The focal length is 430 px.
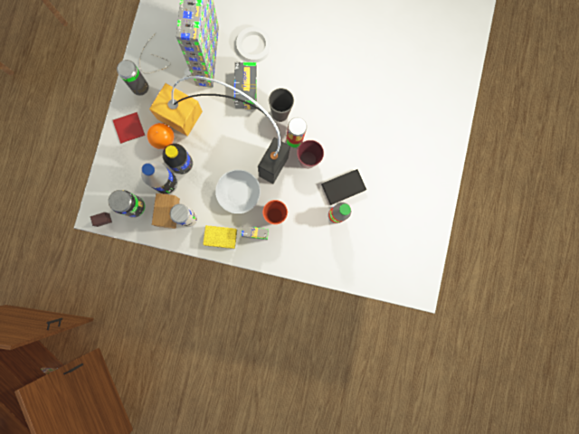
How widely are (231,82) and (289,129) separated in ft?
0.933

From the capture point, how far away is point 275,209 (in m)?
1.297

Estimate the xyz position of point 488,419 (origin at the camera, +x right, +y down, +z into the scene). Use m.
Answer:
(1.013, 1.026, 2.206)

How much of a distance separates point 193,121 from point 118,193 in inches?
12.11

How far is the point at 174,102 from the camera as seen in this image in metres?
1.218

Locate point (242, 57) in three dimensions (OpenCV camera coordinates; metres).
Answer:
(-0.146, -0.491, 1.337)

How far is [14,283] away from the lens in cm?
215.5

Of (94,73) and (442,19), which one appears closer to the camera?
(442,19)

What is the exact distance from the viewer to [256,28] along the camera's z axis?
1329 mm

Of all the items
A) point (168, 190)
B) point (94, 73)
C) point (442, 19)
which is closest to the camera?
point (168, 190)

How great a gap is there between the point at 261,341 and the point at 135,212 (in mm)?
1202

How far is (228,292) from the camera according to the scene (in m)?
2.203

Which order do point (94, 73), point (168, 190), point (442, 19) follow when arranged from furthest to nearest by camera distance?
point (94, 73) > point (442, 19) > point (168, 190)

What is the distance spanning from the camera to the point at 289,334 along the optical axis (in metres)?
2.198

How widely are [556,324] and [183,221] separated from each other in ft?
6.857

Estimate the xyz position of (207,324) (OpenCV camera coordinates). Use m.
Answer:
(-0.411, 0.538, 2.183)

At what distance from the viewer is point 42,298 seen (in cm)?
215.5

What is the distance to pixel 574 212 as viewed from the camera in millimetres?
2336

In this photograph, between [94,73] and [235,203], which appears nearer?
[235,203]

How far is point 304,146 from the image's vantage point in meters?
1.265

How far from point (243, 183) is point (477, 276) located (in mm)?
1540

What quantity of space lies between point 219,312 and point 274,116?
4.064 ft

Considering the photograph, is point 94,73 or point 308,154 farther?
point 94,73
